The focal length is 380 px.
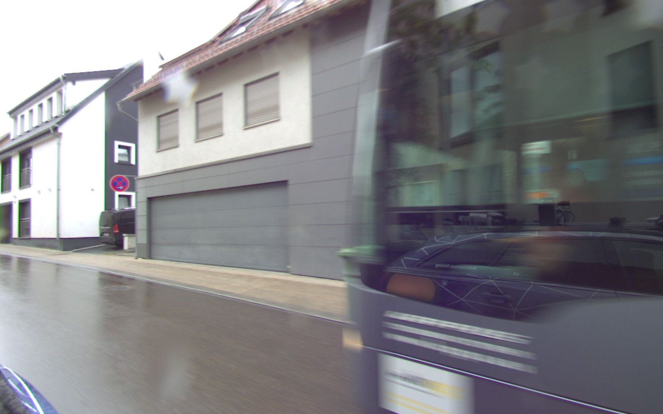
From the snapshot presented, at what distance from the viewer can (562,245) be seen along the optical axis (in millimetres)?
1831

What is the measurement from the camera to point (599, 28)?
1491mm

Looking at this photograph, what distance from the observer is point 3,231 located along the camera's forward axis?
25470mm

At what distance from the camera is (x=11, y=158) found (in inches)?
945

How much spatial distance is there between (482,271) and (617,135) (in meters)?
4.78

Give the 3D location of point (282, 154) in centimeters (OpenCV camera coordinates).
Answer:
(-123, -129, 963)

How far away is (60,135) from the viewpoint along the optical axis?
19053 mm

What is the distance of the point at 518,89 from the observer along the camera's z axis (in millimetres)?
1719

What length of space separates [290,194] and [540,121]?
26.4 feet

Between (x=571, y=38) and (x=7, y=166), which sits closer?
(x=571, y=38)

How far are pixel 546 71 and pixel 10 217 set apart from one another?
32340mm

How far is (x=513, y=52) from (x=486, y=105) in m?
0.27

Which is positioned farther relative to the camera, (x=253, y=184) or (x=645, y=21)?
(x=253, y=184)

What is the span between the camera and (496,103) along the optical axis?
6.02ft

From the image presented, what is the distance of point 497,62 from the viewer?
177cm

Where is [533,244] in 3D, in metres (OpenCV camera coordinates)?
(1.08, 0.19, 2.01)

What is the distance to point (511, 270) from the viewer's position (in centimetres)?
634

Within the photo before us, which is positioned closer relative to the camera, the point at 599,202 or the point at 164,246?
the point at 599,202

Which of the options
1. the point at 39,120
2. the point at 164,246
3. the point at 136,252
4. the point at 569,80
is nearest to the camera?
the point at 569,80

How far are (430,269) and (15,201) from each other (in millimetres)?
26247

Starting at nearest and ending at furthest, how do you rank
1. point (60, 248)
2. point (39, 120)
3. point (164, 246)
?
point (164, 246), point (60, 248), point (39, 120)

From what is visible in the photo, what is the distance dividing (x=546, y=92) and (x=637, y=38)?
0.34 m

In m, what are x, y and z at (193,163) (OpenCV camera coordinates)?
(-4.39, -1.35, 12.14)
